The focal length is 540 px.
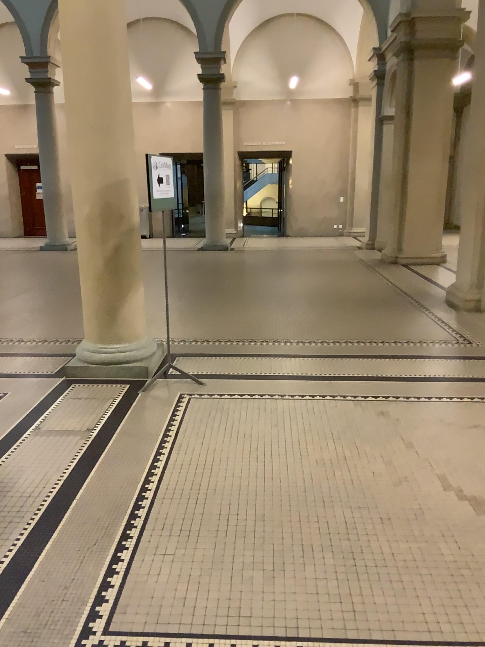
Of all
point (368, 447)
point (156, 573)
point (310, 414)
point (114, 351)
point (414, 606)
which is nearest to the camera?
point (414, 606)

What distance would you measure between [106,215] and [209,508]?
8.60 feet

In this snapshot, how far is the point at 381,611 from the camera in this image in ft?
6.70

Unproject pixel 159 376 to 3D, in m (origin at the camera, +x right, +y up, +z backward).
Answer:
(-0.68, -0.50, -4.46)

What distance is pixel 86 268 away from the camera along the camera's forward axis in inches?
173

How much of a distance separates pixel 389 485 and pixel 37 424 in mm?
2320

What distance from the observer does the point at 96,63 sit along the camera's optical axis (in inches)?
161

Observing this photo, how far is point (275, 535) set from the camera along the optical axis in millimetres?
2482

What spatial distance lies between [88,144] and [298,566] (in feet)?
11.2

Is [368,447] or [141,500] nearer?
[141,500]

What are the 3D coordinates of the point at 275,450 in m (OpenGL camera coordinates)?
(0.21, -0.82, -3.29)

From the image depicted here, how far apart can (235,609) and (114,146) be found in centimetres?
349

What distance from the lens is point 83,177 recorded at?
14.0 ft

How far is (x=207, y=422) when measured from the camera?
3.68 meters

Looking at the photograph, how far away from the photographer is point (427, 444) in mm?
3322

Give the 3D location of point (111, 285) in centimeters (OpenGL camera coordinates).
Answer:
(-111, 26, -455)

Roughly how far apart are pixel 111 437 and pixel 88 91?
103 inches

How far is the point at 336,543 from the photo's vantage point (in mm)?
2424

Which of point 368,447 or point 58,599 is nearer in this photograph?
point 58,599

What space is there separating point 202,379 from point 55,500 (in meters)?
1.82

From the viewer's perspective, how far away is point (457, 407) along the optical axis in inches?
153

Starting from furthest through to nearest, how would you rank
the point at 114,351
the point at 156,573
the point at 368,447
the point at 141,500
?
the point at 114,351
the point at 368,447
the point at 141,500
the point at 156,573
